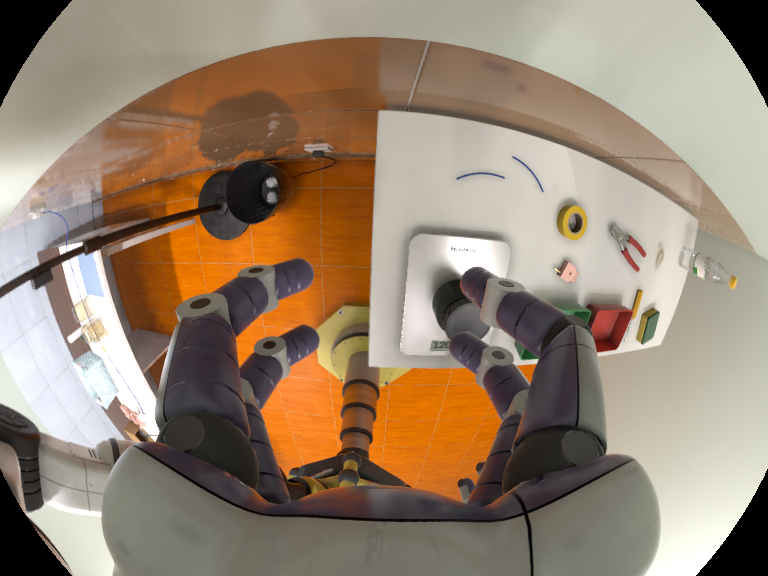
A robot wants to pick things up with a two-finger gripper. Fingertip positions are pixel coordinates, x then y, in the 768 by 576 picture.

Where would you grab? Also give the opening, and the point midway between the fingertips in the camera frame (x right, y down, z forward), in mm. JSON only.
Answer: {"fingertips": [[565, 243], [574, 199]], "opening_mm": 82, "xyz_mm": [333, -119, 362]}

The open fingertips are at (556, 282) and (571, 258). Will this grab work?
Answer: Yes

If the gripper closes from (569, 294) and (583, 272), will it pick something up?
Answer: No

